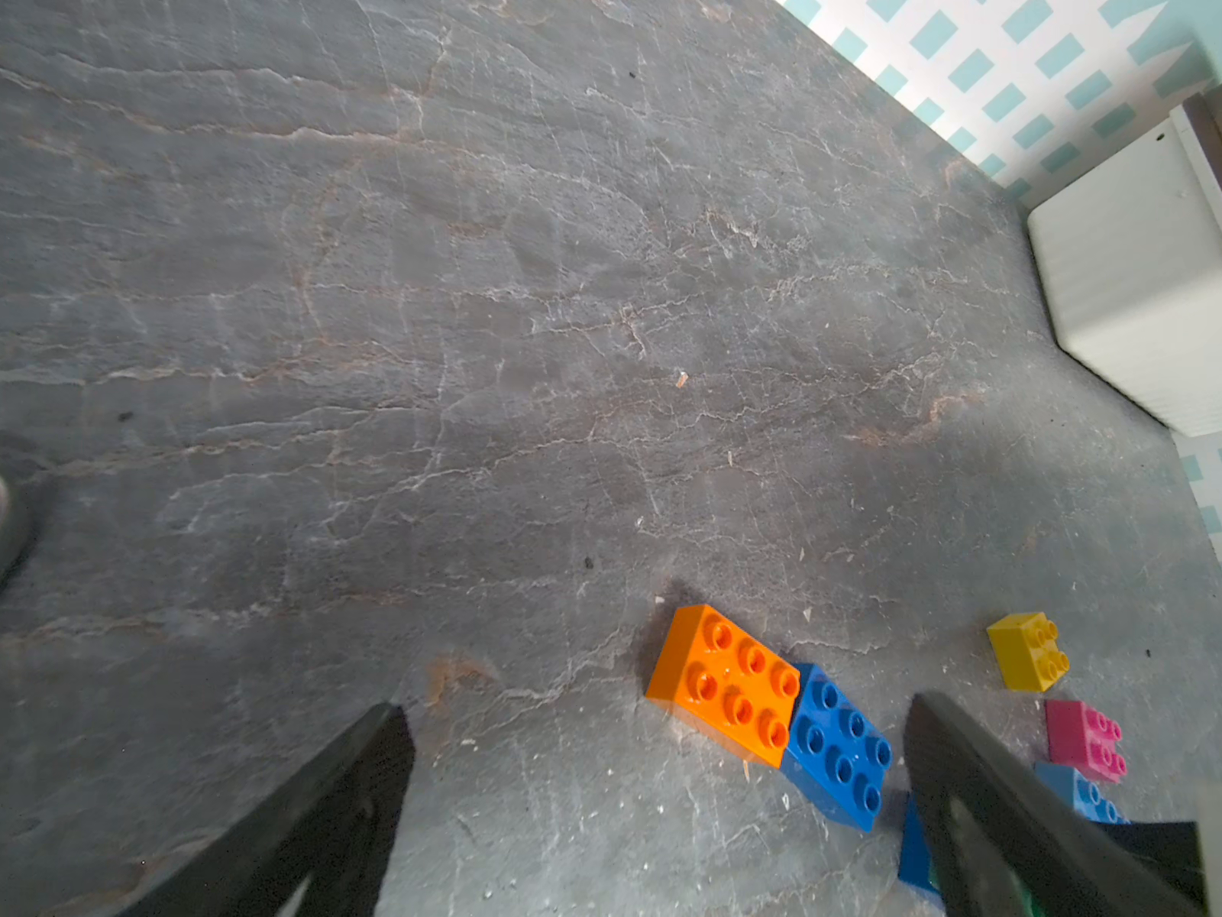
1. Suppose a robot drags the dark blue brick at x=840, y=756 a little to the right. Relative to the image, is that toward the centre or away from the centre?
away from the centre
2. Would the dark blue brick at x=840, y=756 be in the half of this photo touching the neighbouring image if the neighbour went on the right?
yes
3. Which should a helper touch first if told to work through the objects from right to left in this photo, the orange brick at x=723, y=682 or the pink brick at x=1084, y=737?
the pink brick
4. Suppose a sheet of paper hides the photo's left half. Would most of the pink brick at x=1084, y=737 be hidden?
no
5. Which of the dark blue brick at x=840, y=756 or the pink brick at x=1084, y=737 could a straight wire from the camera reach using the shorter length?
the dark blue brick
